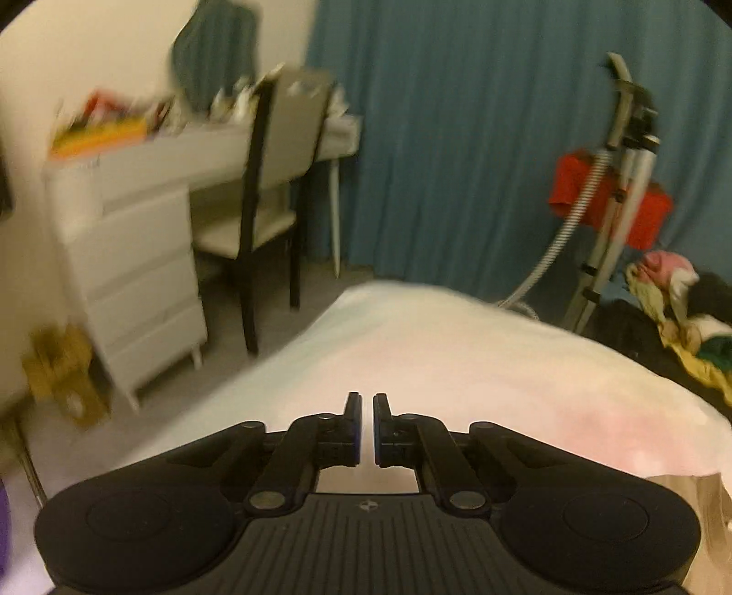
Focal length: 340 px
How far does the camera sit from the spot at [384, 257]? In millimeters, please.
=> The camera is 1711mm from the spot at [384, 257].
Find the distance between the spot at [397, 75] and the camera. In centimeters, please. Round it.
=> Close to 124cm.
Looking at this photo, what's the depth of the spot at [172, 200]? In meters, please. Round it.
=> 0.79m or so.
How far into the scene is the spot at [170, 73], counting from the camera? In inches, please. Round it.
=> Looks like 34in.
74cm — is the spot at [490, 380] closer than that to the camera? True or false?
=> True
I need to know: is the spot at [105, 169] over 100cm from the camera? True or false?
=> False
